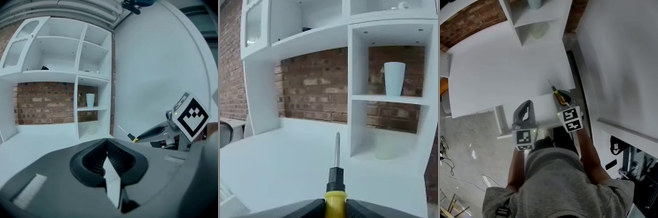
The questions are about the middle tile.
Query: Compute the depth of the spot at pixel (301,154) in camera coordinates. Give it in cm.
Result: 56.9 cm
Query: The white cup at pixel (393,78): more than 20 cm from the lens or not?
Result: yes
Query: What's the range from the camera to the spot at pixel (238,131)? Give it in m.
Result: 1.279 m
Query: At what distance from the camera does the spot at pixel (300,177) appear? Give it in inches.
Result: 15.8 in
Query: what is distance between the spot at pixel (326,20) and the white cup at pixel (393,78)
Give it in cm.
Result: 54.7 cm
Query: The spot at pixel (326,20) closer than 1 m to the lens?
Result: yes
